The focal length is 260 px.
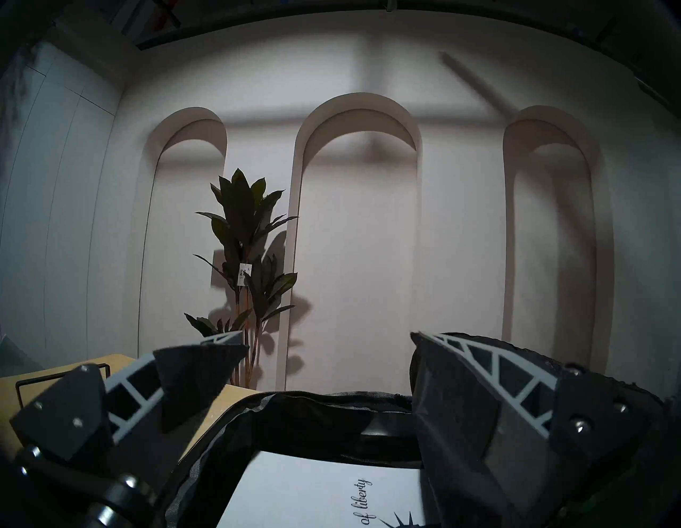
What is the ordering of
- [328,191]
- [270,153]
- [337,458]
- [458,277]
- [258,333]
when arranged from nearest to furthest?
[337,458] → [458,277] → [258,333] → [270,153] → [328,191]

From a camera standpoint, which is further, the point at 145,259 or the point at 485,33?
the point at 145,259

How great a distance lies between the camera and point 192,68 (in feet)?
5.918

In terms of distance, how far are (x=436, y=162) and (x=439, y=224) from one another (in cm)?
37.6

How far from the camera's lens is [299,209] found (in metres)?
1.793

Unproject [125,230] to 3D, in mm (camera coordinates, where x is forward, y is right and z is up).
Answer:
(1776, -1583, 241)

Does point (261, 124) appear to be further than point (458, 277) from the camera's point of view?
Yes

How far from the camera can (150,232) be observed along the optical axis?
195.2 centimetres

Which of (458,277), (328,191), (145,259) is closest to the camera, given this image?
(458,277)

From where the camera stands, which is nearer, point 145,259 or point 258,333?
point 258,333

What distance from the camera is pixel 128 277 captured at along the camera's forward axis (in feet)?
5.964

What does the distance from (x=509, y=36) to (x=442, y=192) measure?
140.5 cm

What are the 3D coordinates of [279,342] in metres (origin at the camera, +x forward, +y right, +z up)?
(1.584, -0.342, -0.499)

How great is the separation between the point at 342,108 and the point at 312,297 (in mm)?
1323

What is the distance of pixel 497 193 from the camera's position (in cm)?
141.6

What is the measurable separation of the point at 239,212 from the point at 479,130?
4.905ft

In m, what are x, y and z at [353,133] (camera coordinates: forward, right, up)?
(1.770, 0.133, 0.907)

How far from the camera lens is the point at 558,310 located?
1.475 m

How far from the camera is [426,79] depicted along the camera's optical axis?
152.7 cm

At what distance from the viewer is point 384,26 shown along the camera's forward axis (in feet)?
5.243

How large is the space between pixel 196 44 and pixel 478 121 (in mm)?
2311

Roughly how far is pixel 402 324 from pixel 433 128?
48.52 inches

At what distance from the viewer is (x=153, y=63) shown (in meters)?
1.886
